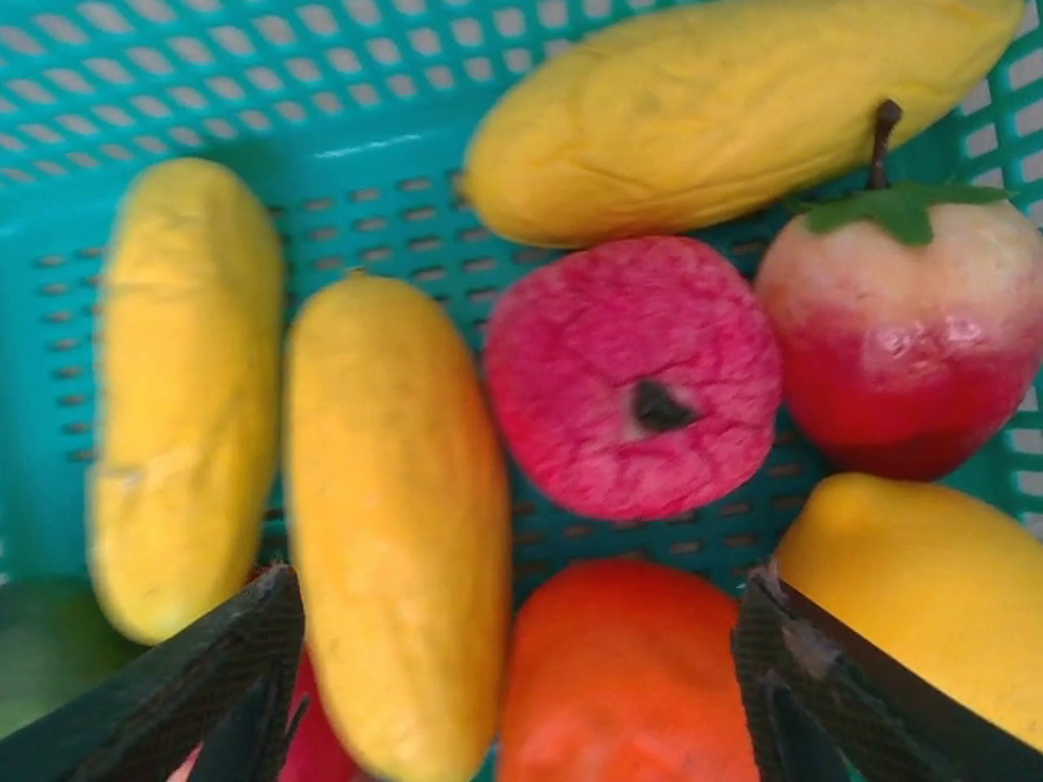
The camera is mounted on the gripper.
(1) How wide must the gripper open to fit around the red fruit @ (631, 354)?
Solution: 58 mm.
(2) Is the orange fruit @ (621, 672) farther from the camera than the green fruit @ (59, 644), or is it the other way around?
Solution: The green fruit.
